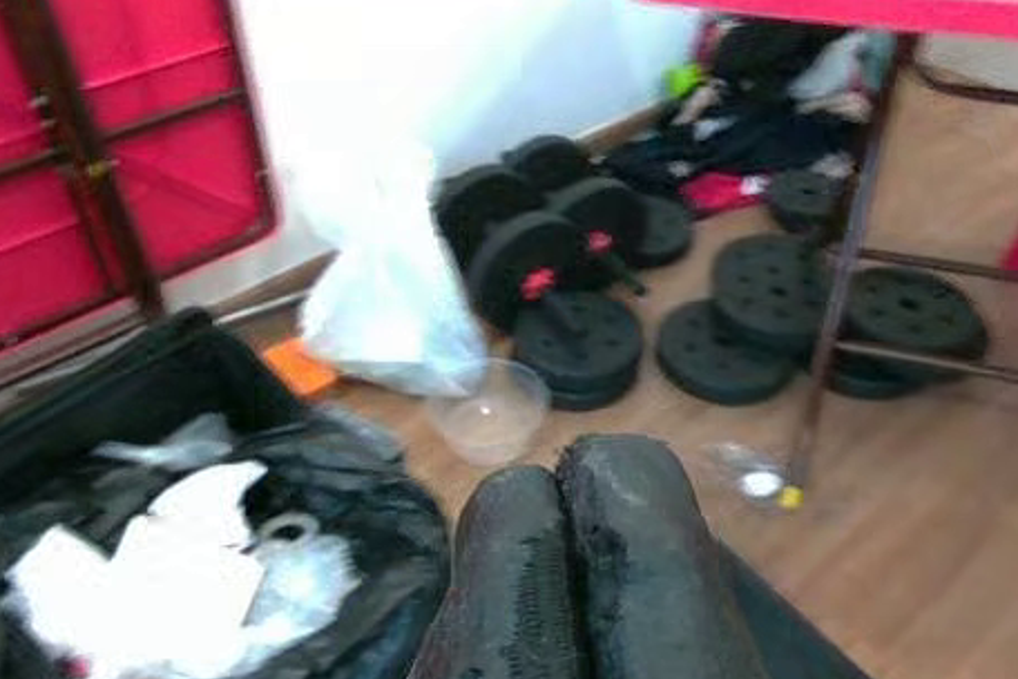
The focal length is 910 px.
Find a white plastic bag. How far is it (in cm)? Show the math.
Location: (387, 316)
Edge pixels: (346, 165), (408, 391)
Apparent size = √((408 − 346)² + (391 − 165)²) = 234 px
True size ≈ 32.4 cm
Distance = focal length × true size ÷ apparent size = 910 × 32.4 ÷ 234 = 126.0 cm
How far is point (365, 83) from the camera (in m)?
1.321
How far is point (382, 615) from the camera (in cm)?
80.8
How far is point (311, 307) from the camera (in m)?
1.238
